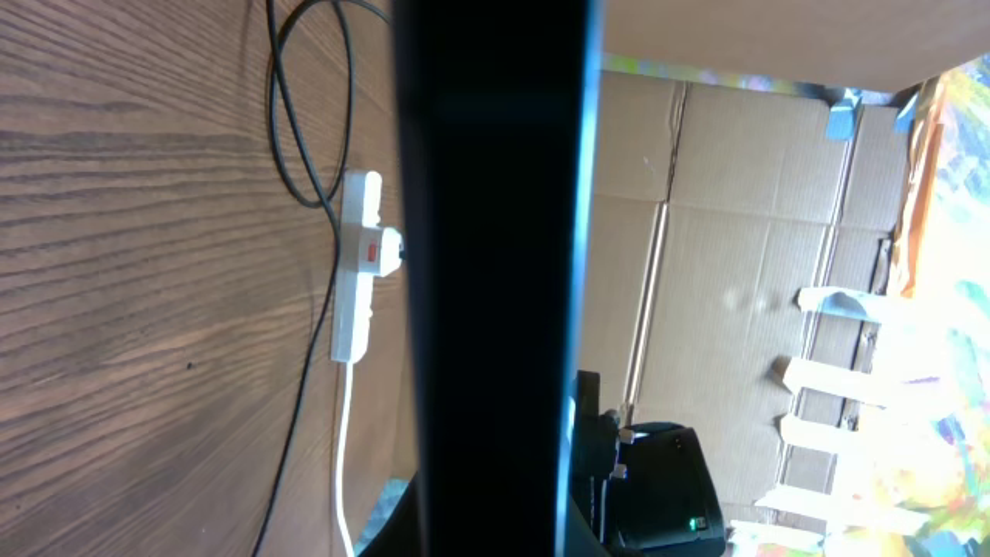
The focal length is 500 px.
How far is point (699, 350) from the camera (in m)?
0.931
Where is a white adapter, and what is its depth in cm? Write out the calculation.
Pixel: (368, 242)
Endpoints: (362, 356), (375, 172)
Apparent span = sqrt((375 - 362)^2 + (356 - 172)^2) = 184 px
Physical span: about 20.3 cm
Depth = focal length * physical span / apparent span = 500 * 20.3 / 184 = 55.2 cm
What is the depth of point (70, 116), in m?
0.198
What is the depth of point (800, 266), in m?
0.897
